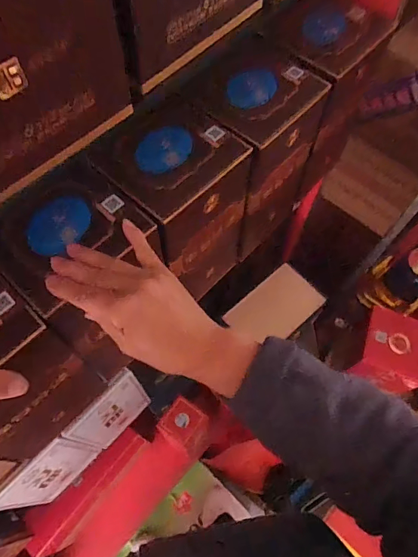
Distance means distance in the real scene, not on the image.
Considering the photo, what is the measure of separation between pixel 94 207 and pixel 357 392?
275mm

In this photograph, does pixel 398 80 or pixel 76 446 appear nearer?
pixel 76 446

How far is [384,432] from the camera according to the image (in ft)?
0.924

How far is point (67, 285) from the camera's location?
325mm

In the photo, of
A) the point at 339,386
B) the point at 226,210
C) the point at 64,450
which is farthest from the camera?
the point at 64,450

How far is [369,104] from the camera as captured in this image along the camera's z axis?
1.232 meters

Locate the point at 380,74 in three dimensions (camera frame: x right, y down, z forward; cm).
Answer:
(49.6, -59.1, 116.7)

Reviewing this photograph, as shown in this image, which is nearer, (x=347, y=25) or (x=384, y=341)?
(x=347, y=25)

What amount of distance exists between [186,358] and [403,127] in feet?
3.929

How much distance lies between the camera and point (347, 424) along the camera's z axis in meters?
0.286

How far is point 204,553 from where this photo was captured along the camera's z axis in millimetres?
266

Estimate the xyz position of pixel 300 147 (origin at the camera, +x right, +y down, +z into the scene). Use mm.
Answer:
(112, -162, 494)

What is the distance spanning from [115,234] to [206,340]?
13.0cm

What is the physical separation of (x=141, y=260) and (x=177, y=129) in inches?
6.17

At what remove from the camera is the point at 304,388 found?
0.293 m

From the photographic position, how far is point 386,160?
1.293 metres

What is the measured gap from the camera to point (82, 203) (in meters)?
0.375

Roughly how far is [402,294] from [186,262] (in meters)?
0.684

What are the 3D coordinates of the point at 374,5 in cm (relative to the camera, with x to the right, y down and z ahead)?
(19.6, -32.3, 47.5)

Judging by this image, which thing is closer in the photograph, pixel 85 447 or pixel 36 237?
pixel 36 237

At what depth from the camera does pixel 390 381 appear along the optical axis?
812 mm

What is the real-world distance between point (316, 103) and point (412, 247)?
532mm

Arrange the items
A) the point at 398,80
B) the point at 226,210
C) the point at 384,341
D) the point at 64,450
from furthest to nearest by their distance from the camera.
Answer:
the point at 398,80, the point at 384,341, the point at 64,450, the point at 226,210
